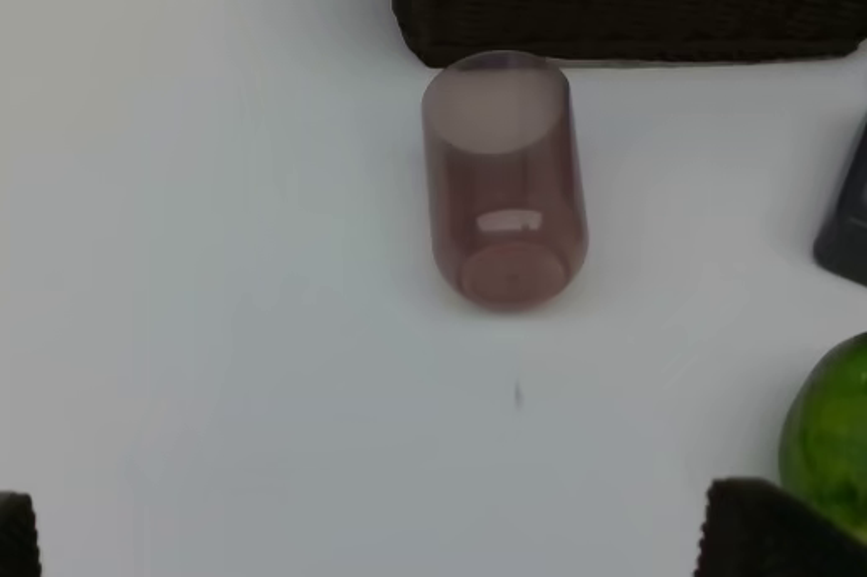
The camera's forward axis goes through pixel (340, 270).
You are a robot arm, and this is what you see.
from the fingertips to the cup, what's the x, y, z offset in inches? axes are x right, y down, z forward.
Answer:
[2.4, -2.6, 10.7]
